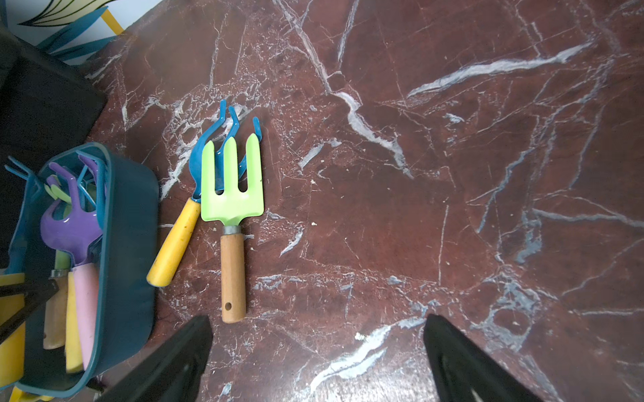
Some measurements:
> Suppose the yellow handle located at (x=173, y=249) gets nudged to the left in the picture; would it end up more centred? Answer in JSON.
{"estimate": "no"}
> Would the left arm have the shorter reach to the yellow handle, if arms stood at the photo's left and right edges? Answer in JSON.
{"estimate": "yes"}
